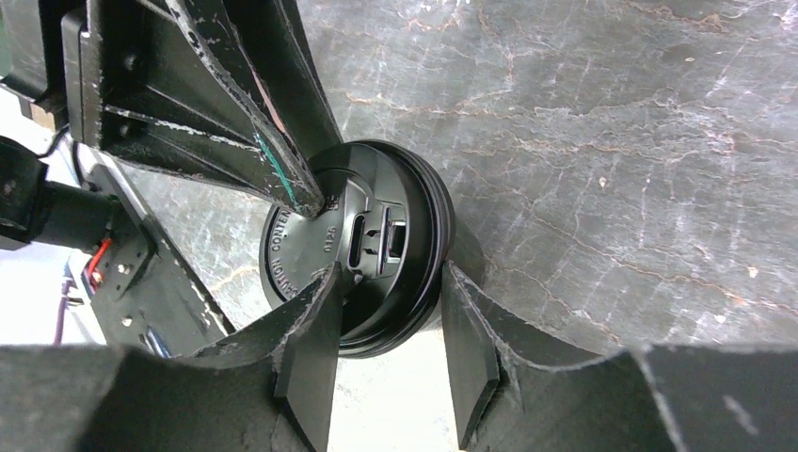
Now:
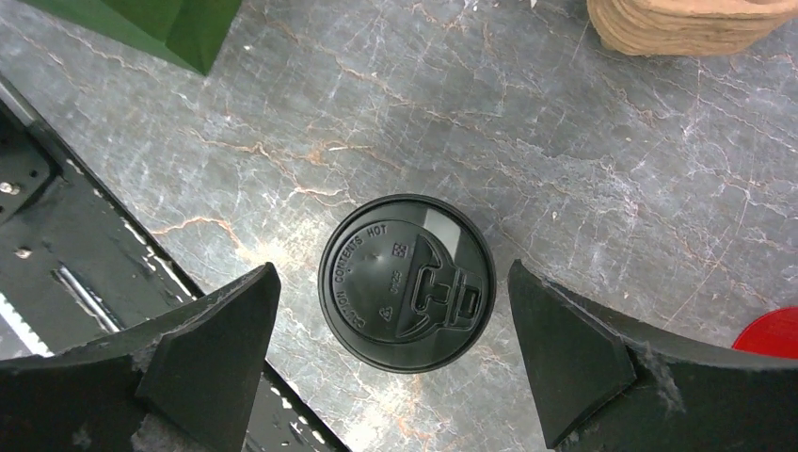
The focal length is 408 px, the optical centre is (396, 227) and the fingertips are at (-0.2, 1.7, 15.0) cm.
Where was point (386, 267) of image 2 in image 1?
[321, 224]
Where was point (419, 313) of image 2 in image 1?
[352, 270]
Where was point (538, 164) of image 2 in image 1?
[567, 127]
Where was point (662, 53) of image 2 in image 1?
out of view
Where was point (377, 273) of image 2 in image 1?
[312, 233]
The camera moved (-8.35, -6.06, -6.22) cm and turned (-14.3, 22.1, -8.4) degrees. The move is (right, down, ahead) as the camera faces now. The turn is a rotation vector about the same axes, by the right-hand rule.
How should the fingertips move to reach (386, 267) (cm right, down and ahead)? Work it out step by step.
Match in image 1: (321, 224)
Lens distortion: small
Without the rotation = (321, 224) rotated by (14.3, -22.1, 8.4) degrees = (138, 82)
Disparity in x = 138 - 386 = -248 px
Pixels from centre = 138 - 396 = -258 px
Depth = (focal length * move right - pixels from centre * move ahead) / disparity = (408 * (-8.35) - (-258) * (-6.22)) / (-248) = (-3406.8 - 1604.76) / (-248) = -5011.56 / (-248) = 20.2 cm
Right of the camera = (x - centre x) * depth / focal length = (386 - 396) * 20.2 / 408 = -0.5 cm
Down from the camera = (y - centre y) * depth / focal length = (267 - 227) * 20.2 / 408 = 2.0 cm
Offset = (right, down, depth) - fingertips = (-0.5, 2.0, 20.2) - (-0.2, 1.7, 15.0) = (-0.3, 0.3, 5.2) cm
Between the fingers? no
